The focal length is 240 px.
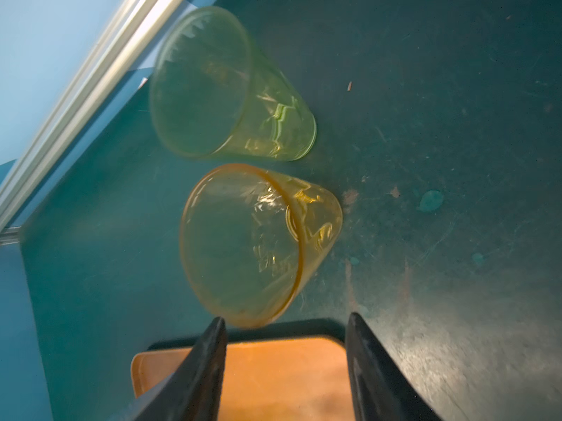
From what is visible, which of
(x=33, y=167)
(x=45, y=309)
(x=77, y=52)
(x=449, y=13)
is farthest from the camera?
(x=45, y=309)

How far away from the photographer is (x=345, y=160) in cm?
23.3

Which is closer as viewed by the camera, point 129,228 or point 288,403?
point 288,403

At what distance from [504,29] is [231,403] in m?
0.453

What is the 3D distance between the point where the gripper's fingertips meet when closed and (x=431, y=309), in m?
0.177

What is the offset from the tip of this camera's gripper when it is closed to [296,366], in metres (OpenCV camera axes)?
(0.018, 0.116, 0.176)

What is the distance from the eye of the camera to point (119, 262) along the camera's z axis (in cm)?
42.5

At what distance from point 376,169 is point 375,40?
113 mm

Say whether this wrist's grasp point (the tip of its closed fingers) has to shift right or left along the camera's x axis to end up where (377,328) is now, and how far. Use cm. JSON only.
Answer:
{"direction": "right", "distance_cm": 9.3}

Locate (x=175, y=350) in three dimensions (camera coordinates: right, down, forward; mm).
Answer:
(-154, 190, 361)

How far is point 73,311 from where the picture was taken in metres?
0.512

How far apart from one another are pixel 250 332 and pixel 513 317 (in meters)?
0.251

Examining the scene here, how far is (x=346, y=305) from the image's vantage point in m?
0.245

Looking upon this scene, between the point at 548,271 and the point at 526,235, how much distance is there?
26 millimetres

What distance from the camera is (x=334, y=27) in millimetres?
227

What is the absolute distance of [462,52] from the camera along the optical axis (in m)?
0.183

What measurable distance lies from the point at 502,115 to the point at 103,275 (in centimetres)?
60.2

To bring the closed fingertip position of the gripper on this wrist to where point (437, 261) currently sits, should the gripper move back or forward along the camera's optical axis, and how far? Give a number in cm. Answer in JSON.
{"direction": "forward", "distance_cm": 10.8}

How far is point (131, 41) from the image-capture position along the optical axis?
0.267 metres

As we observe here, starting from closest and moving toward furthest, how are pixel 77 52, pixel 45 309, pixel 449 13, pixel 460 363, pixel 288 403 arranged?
pixel 449 13, pixel 460 363, pixel 288 403, pixel 77 52, pixel 45 309

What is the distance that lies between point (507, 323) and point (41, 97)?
2.023 ft

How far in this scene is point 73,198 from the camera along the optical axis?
49.1 centimetres

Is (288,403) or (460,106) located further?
(288,403)

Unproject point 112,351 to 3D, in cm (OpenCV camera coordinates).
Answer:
(-30.8, 24.0, 45.2)

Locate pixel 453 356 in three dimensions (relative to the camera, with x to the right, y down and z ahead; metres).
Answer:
(0.144, 0.114, 0.207)

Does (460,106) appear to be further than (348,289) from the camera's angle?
No

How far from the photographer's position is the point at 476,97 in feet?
0.598
